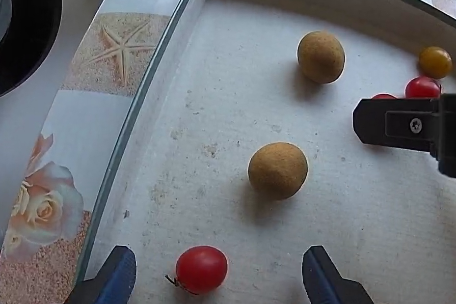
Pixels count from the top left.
Can I get the width of the red cherry tomato? Round it.
The width of the red cherry tomato is 2 centimetres.
If I'm looking through this camera, how far away is the red cherry tomato? Round it.
The red cherry tomato sits 12 centimetres from the camera.
How far off is the shallow white tray from whoever took this picture? Round it.
The camera sees the shallow white tray at a depth of 14 centimetres.
